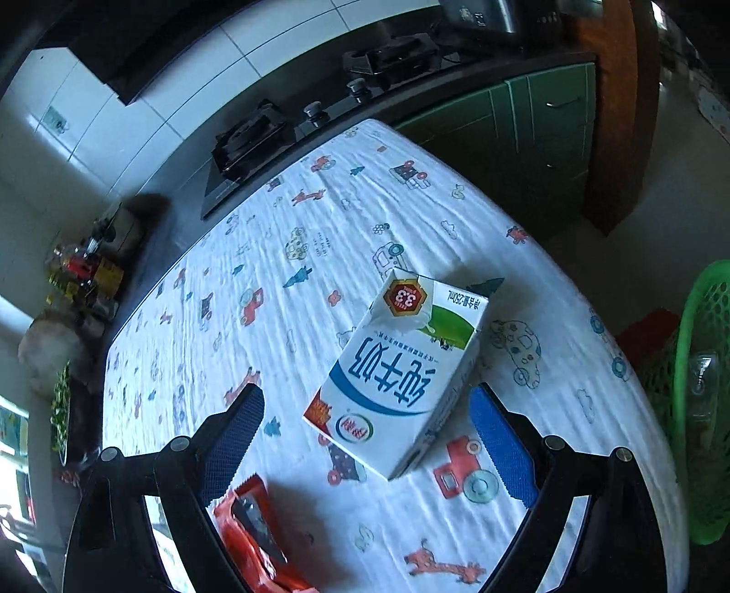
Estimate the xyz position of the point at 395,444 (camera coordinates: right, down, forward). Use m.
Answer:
(0.016, 0.066, 0.127)

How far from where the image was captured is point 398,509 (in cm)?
14.3

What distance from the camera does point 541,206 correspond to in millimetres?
737

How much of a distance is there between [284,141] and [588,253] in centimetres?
109.4

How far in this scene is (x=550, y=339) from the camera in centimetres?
14.9

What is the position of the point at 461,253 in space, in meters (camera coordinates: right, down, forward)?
(0.074, -0.044, 0.201)

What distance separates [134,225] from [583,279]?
1591 millimetres

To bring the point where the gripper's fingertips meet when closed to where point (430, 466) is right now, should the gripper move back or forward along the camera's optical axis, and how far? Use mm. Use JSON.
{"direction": "forward", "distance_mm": 19}

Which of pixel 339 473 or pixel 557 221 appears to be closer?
pixel 339 473

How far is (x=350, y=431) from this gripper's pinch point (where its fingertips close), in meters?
0.031

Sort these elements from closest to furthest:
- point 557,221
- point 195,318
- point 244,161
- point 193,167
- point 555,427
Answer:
1. point 555,427
2. point 195,318
3. point 244,161
4. point 193,167
5. point 557,221

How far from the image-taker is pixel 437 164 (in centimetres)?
25.4

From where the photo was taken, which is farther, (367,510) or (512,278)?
(512,278)

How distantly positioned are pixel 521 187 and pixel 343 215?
2.102ft

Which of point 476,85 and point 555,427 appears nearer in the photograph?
point 555,427

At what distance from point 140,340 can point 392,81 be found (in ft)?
2.353

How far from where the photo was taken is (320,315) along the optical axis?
23.2 centimetres

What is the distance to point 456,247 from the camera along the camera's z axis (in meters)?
0.205

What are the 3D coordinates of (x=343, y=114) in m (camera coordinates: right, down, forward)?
(-0.038, -0.377, 0.445)

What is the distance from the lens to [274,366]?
0.229 m

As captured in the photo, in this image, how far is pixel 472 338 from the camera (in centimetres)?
13.6

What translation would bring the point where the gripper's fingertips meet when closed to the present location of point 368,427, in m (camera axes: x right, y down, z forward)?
(0.001, 0.024, 0.008)

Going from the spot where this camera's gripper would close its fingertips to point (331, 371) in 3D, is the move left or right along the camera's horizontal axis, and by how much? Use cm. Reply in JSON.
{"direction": "left", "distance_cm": 1.9}

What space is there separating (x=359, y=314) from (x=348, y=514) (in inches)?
5.85

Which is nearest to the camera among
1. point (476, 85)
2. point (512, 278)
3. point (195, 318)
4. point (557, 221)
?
point (512, 278)

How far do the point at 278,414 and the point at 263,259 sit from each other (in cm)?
17.5

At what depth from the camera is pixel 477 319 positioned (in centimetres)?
13.9
